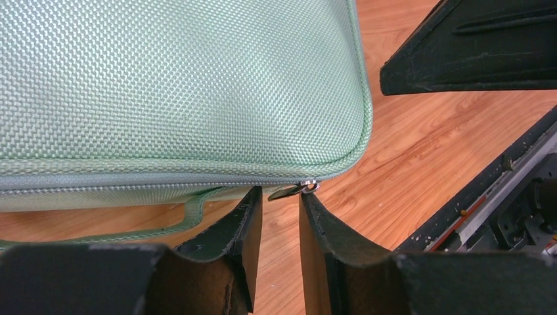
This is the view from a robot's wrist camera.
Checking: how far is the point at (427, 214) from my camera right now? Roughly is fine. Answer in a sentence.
The camera's distance to the point at (427, 214) comes out to 273 millimetres.
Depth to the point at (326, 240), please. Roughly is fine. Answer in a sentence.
The z-distance from the camera to the point at (326, 240) is 82 millimetres.
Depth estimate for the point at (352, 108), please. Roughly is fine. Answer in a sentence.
The point at (352, 108) appears at a camera distance of 130 millimetres.
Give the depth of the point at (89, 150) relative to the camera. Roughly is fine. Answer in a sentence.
The z-distance from the camera to the point at (89, 150) is 83 millimetres.
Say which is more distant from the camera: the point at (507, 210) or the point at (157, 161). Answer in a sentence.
Between the point at (157, 161) and the point at (507, 210), the one that lies farther from the camera is the point at (507, 210).
